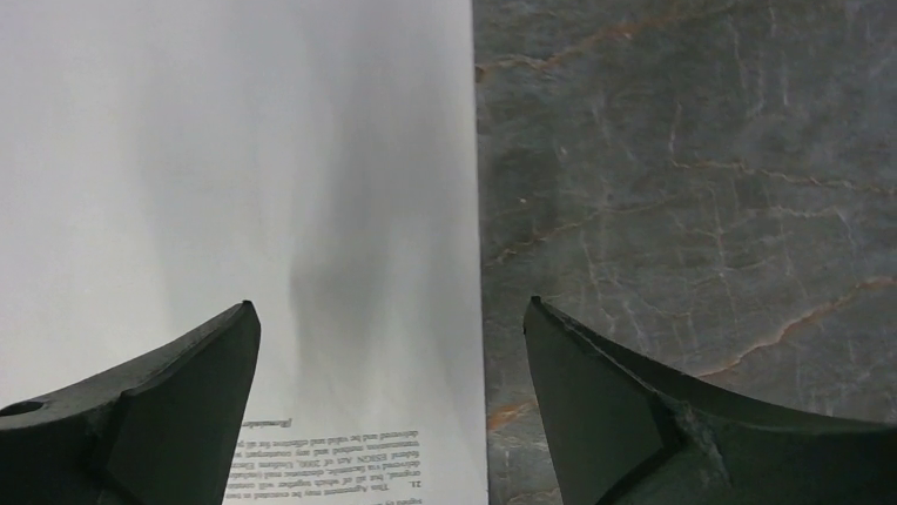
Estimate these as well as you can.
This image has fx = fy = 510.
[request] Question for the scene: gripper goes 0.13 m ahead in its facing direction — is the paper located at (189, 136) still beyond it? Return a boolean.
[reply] false
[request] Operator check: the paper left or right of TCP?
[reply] left
